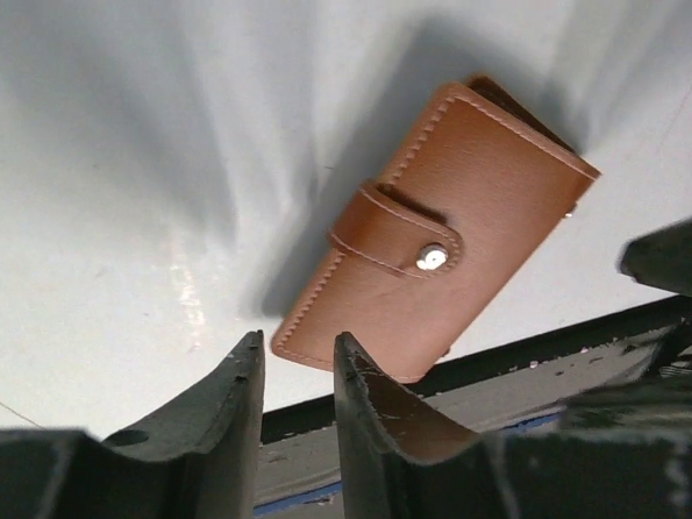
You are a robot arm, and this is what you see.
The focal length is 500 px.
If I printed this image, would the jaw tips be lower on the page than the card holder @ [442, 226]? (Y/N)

Y

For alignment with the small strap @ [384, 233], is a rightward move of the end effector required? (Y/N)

Y

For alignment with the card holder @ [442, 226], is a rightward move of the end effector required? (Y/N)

Y

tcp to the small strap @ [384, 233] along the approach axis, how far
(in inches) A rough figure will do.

about 1 inch

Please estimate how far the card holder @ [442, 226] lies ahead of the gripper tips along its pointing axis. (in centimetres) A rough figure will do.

about 3 centimetres

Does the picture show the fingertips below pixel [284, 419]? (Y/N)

N

